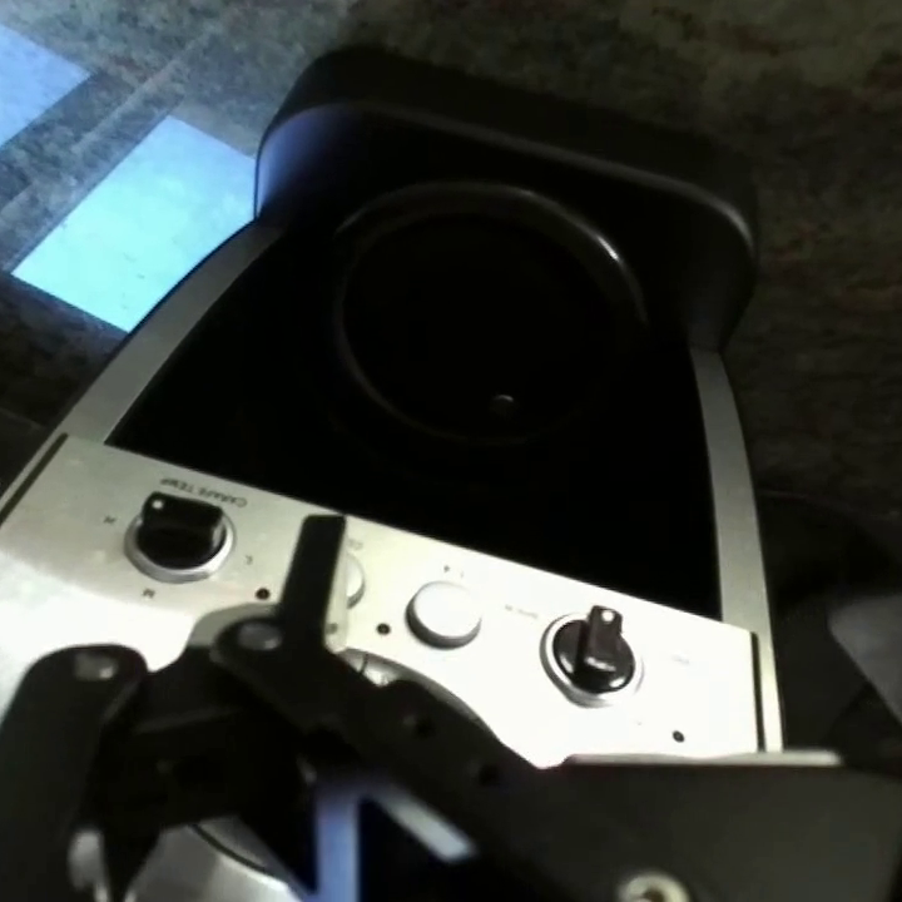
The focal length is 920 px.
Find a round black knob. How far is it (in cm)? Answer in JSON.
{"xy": [594, 659], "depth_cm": 16.7}
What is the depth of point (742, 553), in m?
0.25
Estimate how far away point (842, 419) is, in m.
0.42
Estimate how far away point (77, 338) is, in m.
0.50
